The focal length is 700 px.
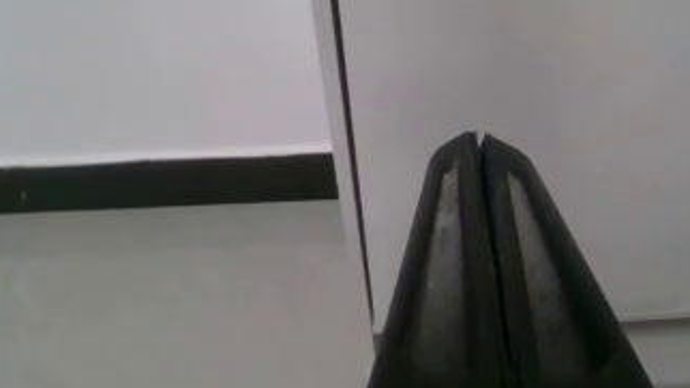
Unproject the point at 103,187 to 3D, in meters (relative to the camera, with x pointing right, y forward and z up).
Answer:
(-0.208, 0.634, 0.006)

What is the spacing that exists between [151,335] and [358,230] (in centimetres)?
29.0

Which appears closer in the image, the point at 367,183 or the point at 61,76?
the point at 367,183

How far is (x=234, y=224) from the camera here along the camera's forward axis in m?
0.636

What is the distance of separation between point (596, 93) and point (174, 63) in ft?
1.167

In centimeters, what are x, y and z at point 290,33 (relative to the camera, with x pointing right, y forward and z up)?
(-3.9, 52.5, 12.0)

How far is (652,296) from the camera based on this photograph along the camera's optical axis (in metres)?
0.412

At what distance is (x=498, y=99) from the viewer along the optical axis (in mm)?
295

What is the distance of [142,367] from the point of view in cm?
56.7

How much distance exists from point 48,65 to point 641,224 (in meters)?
0.446

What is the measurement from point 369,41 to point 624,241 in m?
0.191

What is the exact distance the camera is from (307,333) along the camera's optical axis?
0.570m

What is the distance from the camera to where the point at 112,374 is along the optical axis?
1.862 ft

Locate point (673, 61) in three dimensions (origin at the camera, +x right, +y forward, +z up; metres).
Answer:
(0.137, 0.278, 0.056)

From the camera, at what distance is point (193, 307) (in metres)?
0.593

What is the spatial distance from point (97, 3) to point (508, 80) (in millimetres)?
347

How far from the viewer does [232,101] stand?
57.5cm

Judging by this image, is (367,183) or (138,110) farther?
(138,110)

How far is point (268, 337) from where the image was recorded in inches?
22.48

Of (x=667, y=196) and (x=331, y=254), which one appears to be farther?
(x=331, y=254)

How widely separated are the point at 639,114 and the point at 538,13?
0.076 metres
